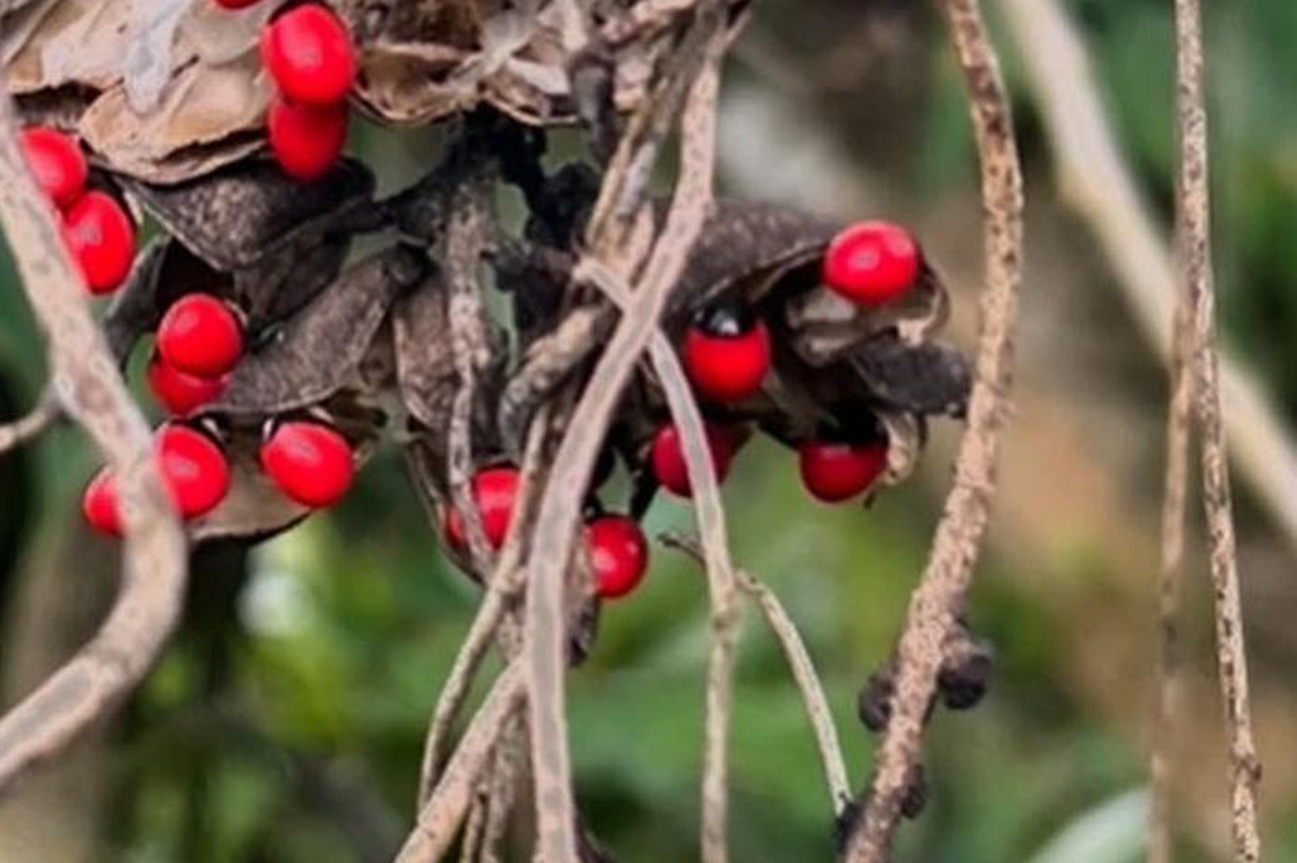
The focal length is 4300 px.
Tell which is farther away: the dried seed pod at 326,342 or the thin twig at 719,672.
the dried seed pod
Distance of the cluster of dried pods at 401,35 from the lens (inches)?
~10.5 inches
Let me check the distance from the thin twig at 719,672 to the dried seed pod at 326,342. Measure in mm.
~47 millimeters
